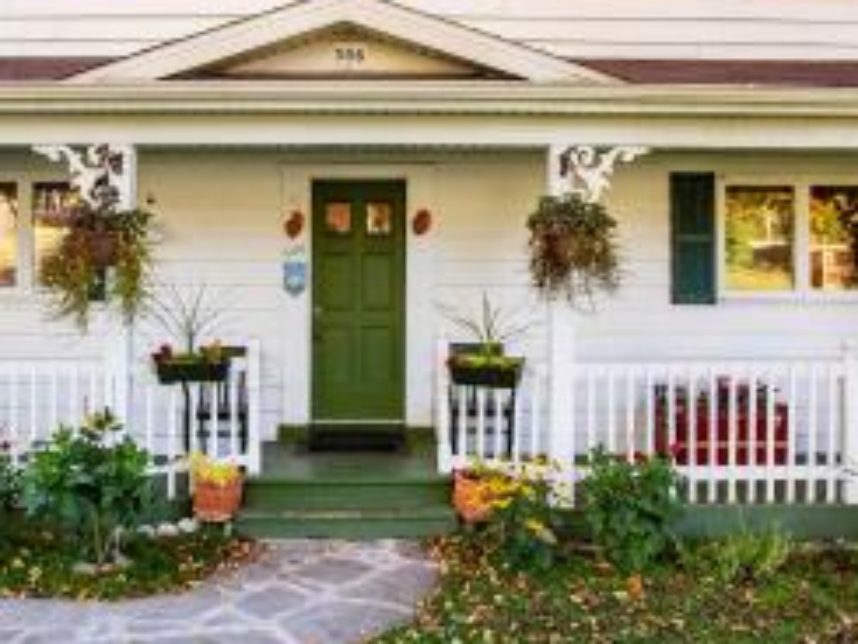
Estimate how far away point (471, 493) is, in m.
5.924
